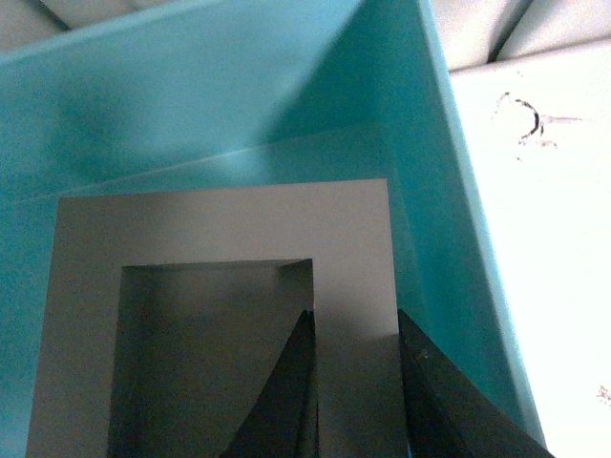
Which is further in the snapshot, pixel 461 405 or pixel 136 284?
pixel 136 284

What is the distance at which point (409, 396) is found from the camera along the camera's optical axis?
0.083 m

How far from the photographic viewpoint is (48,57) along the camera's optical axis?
0.457 ft

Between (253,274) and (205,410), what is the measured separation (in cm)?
3.8

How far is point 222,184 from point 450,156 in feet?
0.489

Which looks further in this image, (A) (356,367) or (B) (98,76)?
(B) (98,76)

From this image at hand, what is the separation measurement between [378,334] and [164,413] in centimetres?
6.2

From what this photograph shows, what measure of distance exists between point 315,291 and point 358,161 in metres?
0.140

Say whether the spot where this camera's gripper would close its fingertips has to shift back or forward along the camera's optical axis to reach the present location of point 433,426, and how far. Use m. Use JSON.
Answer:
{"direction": "back", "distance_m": 0.029}

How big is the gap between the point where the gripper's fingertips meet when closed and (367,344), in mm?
16

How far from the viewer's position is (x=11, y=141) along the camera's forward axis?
0.612 ft

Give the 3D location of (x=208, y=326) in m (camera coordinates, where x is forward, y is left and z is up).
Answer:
(0.106, 0.027, -0.026)

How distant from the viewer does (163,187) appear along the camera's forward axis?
235 millimetres

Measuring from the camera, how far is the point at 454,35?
0.197 m

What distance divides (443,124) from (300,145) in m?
0.120

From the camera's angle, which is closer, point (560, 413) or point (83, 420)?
point (83, 420)

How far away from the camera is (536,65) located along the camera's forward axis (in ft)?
0.692

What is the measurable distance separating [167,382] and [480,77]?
220 mm

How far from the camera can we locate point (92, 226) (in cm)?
9.5

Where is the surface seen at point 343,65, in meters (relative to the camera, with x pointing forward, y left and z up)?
(0.167, -0.016, 0.074)

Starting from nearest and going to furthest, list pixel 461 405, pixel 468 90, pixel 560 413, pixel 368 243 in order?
pixel 461 405
pixel 368 243
pixel 560 413
pixel 468 90

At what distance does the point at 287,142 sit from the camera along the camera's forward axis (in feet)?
0.735

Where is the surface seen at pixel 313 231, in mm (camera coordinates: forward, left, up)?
(93, -2, 1)

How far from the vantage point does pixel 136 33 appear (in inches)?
5.30

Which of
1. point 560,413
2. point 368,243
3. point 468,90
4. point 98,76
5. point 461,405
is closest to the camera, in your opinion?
point 461,405

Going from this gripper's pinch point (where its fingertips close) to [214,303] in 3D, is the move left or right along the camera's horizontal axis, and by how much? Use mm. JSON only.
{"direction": "left", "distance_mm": 34}

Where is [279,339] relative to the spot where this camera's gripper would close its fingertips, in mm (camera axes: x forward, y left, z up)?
(4, 15, -6)
